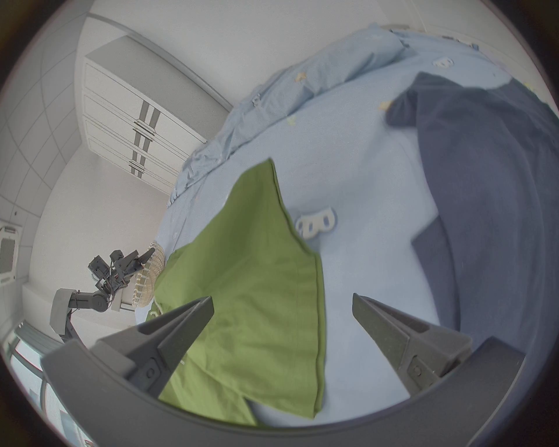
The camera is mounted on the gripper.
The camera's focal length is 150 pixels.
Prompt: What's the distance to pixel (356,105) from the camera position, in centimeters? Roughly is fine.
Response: 19 cm

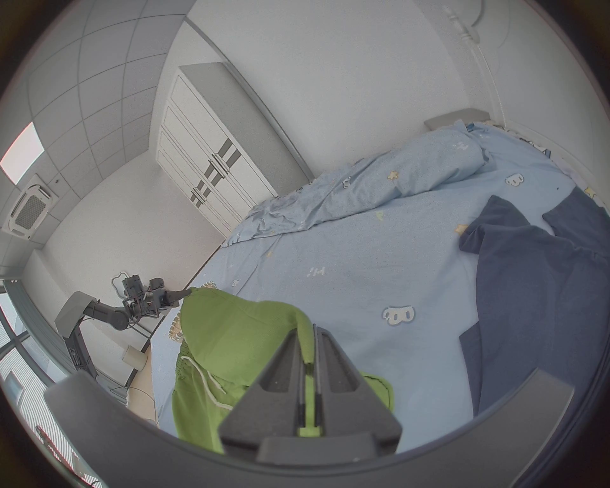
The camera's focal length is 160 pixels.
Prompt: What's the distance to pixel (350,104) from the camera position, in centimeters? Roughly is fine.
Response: 103 cm

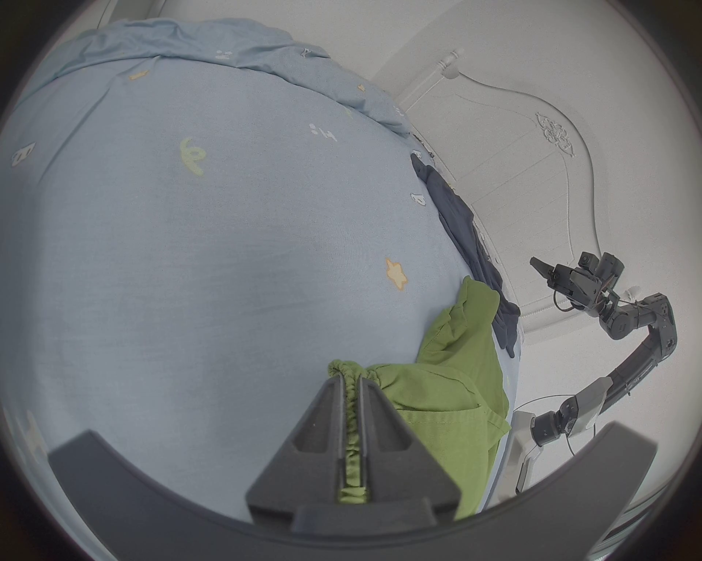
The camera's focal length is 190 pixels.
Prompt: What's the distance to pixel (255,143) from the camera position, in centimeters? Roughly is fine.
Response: 15 cm

